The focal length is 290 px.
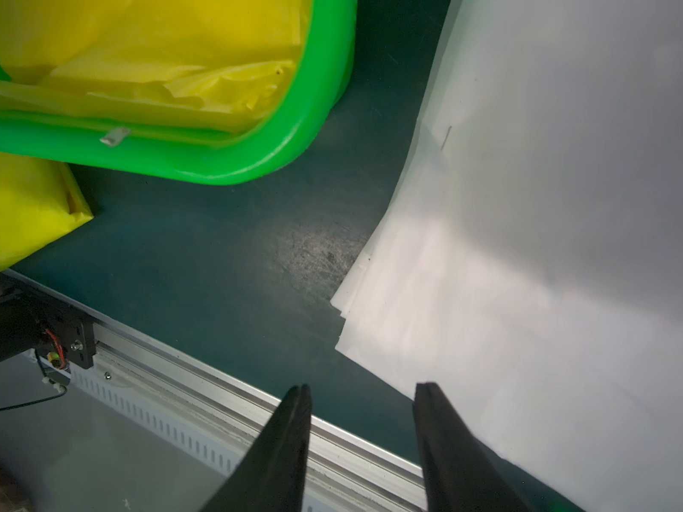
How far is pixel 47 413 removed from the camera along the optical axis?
44.5 cm

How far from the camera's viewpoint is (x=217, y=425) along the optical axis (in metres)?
0.30

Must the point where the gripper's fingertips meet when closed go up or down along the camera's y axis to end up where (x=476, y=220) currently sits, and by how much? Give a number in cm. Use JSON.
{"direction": "up", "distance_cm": 6.8}

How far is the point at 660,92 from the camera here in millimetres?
119

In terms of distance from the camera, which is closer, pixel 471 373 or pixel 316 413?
pixel 471 373

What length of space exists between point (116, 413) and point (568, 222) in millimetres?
501

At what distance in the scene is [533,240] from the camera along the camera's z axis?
0.15 meters

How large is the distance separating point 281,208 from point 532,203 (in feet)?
0.53

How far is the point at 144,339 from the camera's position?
1.039 ft

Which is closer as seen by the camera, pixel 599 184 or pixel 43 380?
pixel 599 184

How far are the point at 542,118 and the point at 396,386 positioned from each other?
182mm

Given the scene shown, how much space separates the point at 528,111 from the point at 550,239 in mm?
63

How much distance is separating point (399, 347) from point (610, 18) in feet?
0.64

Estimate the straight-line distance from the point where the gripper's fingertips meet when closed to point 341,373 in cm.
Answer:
14.3

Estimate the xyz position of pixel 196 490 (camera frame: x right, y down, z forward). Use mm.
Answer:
(-168, 254, 348)

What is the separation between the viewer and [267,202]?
0.22 meters

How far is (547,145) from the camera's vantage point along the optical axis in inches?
5.56

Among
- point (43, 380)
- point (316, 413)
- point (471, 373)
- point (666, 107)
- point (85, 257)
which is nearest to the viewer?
point (666, 107)

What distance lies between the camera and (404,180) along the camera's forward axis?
0.17 m

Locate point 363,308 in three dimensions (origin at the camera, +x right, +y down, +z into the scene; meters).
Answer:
(0.016, 0.035, 0.206)

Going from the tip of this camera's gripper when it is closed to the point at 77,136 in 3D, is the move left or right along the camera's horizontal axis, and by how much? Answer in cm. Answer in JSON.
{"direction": "left", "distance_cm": 12.8}

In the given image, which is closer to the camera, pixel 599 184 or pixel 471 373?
pixel 599 184

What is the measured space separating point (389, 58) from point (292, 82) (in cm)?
9.1

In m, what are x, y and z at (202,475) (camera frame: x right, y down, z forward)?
(-0.156, 0.231, 0.337)

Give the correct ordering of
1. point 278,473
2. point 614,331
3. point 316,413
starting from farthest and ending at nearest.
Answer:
point 316,413 > point 614,331 > point 278,473

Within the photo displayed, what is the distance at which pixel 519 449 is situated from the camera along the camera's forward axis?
186 millimetres

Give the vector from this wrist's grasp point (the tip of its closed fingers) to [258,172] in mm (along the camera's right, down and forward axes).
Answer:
(-39, -81, 23)
